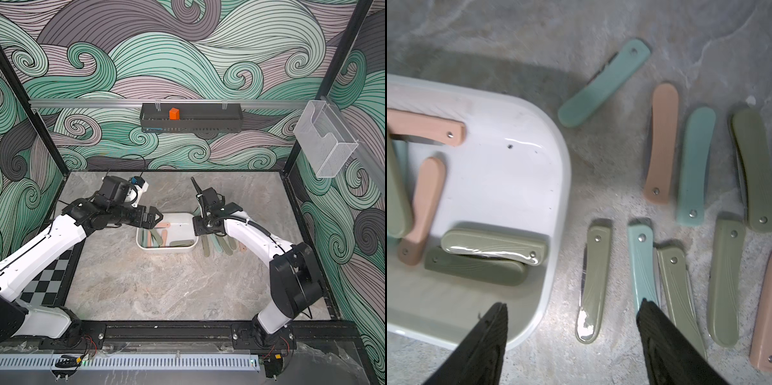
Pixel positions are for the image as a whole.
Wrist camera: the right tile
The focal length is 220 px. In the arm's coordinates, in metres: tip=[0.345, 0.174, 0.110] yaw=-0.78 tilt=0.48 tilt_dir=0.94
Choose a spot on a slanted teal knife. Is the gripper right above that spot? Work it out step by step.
Slanted teal knife: at (604, 83)
Spot straight below the gripper: (577, 249)
Error right in the image ~ 0.023 m
Error up in the image ~ 0.143 m
Image right, in the arm's axes = (cos(yaw), sin(yaw)) = (cos(-0.78), sin(-0.78)) = (0.711, -0.703)
Image up, in the arm's axes = (-sin(yaw), cos(yaw)) = (0.703, 0.711)
Move = error right * image right + error up * image up = 0.023 * (0.711, -0.703) + 0.143 * (0.703, 0.711) = (0.117, 0.086) m
Goal = tip + move = (0.345, 0.174) + (0.117, 0.086) = (0.462, 0.260) m
Length of the move = sqrt(0.117**2 + 0.086**2) = 0.145 m
Lined up (within 0.02 m)? 0.145 >= 0.02, so no
